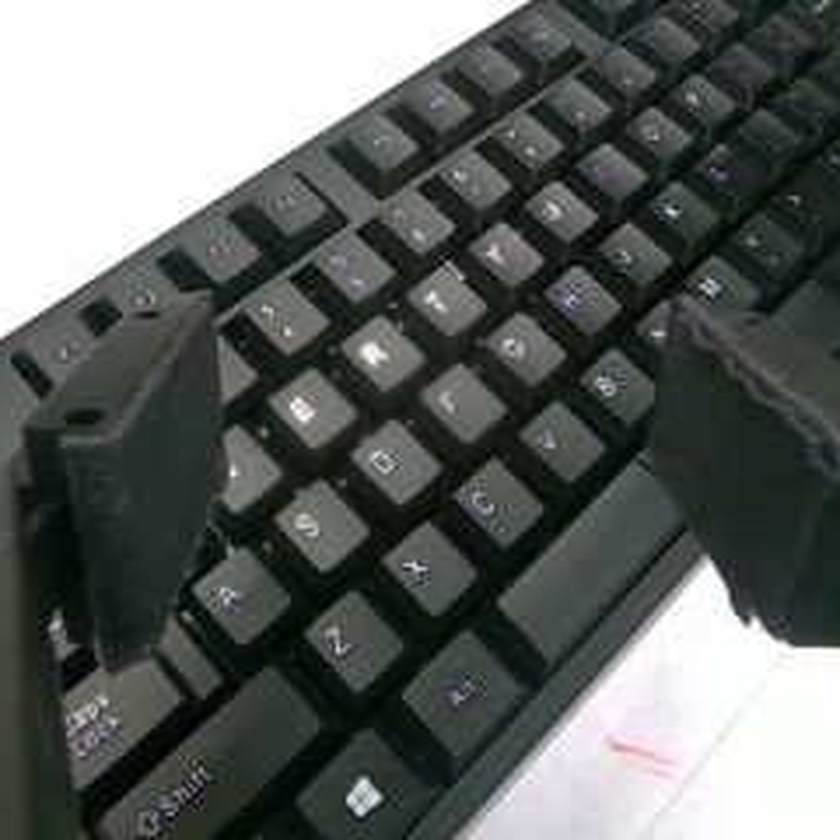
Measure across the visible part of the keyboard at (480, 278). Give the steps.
Physical size: about 13.0 cm
Edges: (369, 107), (678, 582)
Apparent size = sqrt((678 - 369)^2 + (582 - 107)^2) = 567 px
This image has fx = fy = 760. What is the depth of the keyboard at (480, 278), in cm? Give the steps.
Distance = focal length * physical size / apparent size = 760 * 13.0 / 567 = 17.4 cm
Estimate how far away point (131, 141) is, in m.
0.199
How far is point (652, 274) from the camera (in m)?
0.170
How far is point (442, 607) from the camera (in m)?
0.137
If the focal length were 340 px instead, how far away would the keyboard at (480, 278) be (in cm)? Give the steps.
Distance = focal length * physical size / apparent size = 340 * 13.0 / 567 = 7.8 cm
